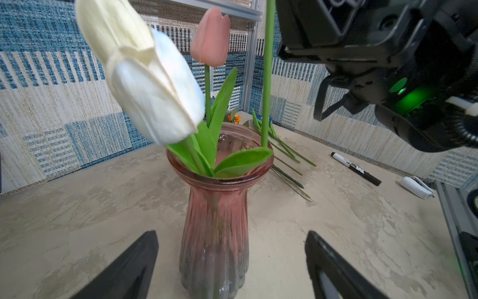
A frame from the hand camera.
**Determine if the end effector, advanced 5 cm along its pointing direction, would still be short of the pink tulip. (yes/no)**
yes

**What move in the plane normal to the approach direction makes the tool tip face the pink tulip head-on? In cm, please.**
2 cm to the left, 10 cm up

